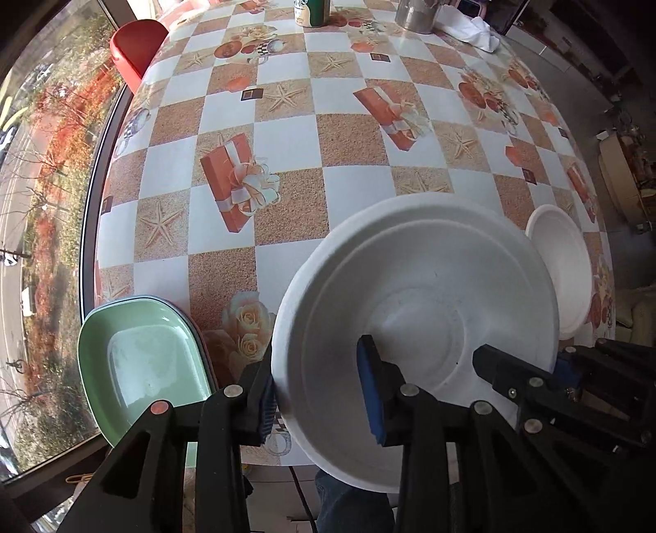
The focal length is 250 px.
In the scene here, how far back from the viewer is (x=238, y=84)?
0.706ft

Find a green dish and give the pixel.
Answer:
(143, 360)

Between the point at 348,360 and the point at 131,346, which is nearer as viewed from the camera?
the point at 348,360

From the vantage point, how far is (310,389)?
4.12 inches

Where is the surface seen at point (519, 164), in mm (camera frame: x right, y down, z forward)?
(243, -142, 216)

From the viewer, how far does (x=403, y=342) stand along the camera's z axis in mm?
129

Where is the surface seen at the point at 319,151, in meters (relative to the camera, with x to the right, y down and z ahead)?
(-0.003, -0.116, 0.207)

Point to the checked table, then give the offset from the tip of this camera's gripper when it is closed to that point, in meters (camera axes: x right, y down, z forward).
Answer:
(347, 134), offset (0.024, -0.171, 0.079)

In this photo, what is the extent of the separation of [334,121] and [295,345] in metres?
0.214

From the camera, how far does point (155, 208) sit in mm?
196

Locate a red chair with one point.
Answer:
(134, 44)

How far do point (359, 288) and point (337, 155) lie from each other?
0.478 ft

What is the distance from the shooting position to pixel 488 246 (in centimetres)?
9.7

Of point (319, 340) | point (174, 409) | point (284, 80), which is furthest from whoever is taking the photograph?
point (284, 80)

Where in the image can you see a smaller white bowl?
[561, 274]

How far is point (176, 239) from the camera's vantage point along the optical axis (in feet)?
0.642

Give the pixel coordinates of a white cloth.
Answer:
(475,28)

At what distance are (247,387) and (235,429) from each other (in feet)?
0.066

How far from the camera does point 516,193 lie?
211 millimetres

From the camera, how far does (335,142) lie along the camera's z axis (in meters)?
0.208

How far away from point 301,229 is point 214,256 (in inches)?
3.01

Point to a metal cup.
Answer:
(414, 15)

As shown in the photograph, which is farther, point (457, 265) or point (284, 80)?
point (284, 80)
